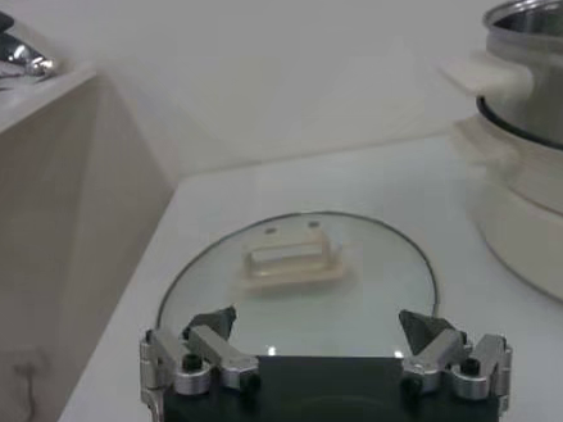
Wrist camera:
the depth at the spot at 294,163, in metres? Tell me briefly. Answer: The depth is 0.686 m.
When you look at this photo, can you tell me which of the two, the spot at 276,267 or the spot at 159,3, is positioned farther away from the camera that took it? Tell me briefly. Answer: The spot at 159,3 is the farther one.
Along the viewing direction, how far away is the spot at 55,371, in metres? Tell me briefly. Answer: The spot at 55,371 sits about 1.022 m away.
